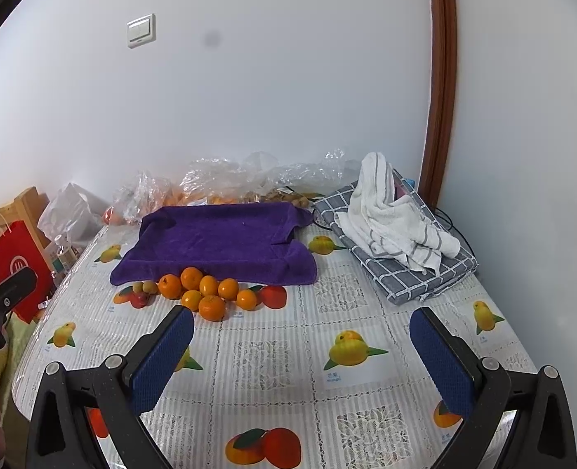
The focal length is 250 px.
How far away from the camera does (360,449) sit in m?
0.19

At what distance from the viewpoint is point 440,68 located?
0.47m

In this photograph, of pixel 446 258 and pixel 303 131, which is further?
pixel 303 131

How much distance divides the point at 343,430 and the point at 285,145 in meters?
0.62

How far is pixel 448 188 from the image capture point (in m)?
0.60

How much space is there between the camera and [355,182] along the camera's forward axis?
1.972ft

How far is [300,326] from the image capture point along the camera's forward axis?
0.35 m

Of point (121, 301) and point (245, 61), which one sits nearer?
point (121, 301)

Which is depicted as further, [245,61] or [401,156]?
[401,156]

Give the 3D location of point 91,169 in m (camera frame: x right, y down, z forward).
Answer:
(-0.665, -0.215, 0.640)

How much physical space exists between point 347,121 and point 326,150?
98 mm

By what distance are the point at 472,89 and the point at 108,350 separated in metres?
0.91

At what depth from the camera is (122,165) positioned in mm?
644

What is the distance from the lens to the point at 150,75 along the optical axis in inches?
19.90

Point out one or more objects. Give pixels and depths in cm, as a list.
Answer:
- purple towel (219, 243): 51.4 cm

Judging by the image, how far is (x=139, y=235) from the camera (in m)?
0.52

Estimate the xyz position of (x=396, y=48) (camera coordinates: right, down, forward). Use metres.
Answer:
(0.272, -0.486, 0.484)

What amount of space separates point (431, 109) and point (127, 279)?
0.85m
